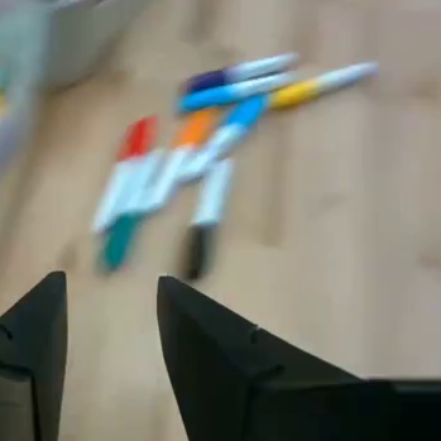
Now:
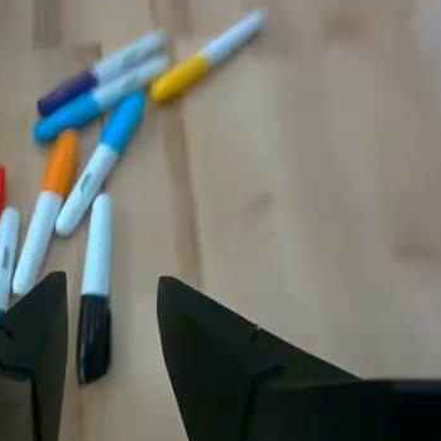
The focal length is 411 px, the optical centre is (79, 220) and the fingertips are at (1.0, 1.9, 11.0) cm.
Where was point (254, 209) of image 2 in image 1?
[327, 201]
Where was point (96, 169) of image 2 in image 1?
[222, 141]
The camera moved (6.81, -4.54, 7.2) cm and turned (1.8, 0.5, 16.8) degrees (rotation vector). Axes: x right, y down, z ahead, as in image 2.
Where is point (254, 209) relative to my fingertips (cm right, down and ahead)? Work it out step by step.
Same point in image 1: (327, 201)
Lens distortion: small
With the camera's turn undone = (327, 201) rotated by (-1.8, -0.5, -16.8) degrees = (307, 144)
Shift in y = 144 - 209 = -65 px
Pixels from centre = 144 - 220 = -76 px
Depth = (focal length * move down - pixels from centre * move ahead) / shift = (411 * (-4.54) - (-76) * 7.2) / (-65) = (-1865.94 - (-547.2)) / (-65) = -1318.74 / (-65) = 20.3 cm
Right of the camera = (x - centre x) * depth / focal length = (254 - 79) * 20.3 / 411 = 8.6 cm
Down from the camera = (y - centre y) * depth / focal length = (209 - 220) * 20.3 / 411 = -0.5 cm
Offset = (right, down, depth) - fingertips = (8.6, -0.5, 20.3) - (1.0, 1.9, 11.0) = (7.6, -2.4, 9.3) cm
If I closed now, would that point be between the fingertips? no
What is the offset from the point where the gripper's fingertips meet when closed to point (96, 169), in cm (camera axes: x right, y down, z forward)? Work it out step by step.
Same point in image 1: (222, 141)
Lens distortion: small
With the camera's turn undone = (222, 141) rotated by (-1.8, -0.5, -16.8) degrees = (190, 117)
Shift in x = 190 - 96 = 94 px
Pixels from centre = 190 - 79 = 111 px
Depth = (focal length * move right - pixels from centre * move ahead) / shift = (411 * 6.81 - 111 * 7.2) / 94 = (2798.91 - 799.2) / 94 = 1999.71 / 94 = 21.3 cm
Right of the camera = (x - centre x) * depth / focal length = (96 - 79) * 21.3 / 411 = 0.9 cm
Down from the camera = (y - centre y) * depth / focal length = (169 - 220) * 21.3 / 411 = -2.6 cm
Offset = (right, down, depth) - fingertips = (0.9, -2.6, 21.3) - (1.0, 1.9, 11.0) = (-0.1, -4.5, 10.3) cm
If I closed now, would that point be between the fingertips? no
